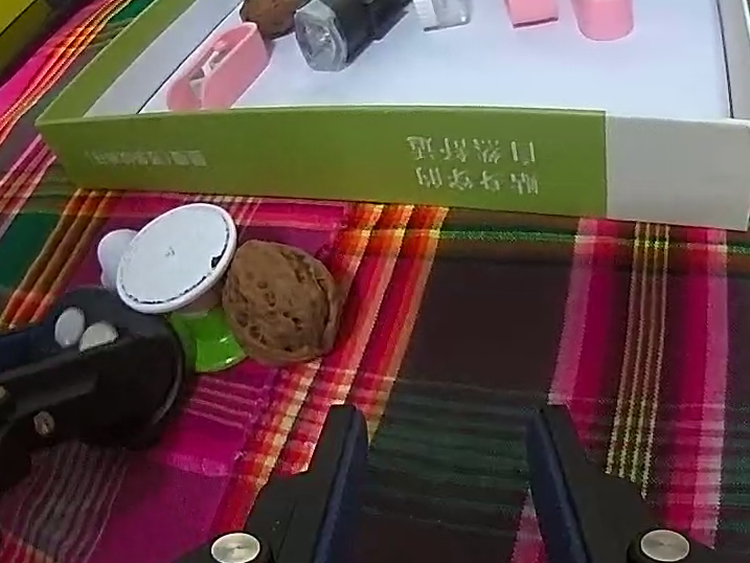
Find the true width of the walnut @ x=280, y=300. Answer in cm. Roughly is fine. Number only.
3
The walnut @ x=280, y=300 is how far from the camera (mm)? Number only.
138
